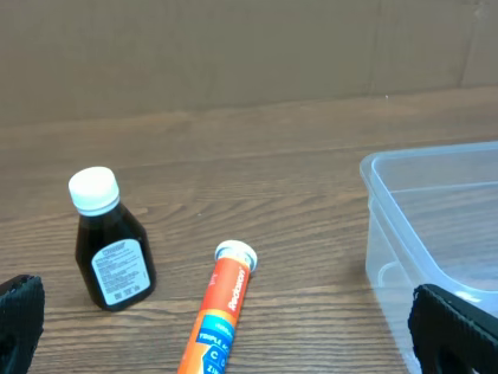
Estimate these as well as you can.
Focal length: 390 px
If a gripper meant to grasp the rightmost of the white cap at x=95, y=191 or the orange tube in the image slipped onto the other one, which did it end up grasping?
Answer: the white cap
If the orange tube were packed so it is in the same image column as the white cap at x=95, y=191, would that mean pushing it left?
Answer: yes
